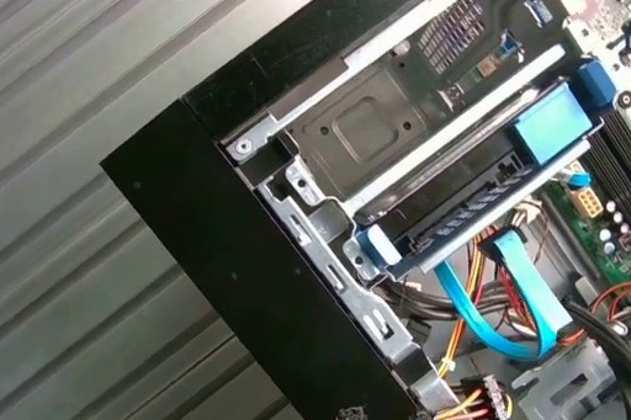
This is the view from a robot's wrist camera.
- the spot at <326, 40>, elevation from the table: 176 mm
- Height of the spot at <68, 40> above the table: 0 mm
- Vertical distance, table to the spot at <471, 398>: 173 mm
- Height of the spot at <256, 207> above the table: 176 mm
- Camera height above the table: 345 mm
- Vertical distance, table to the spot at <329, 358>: 176 mm
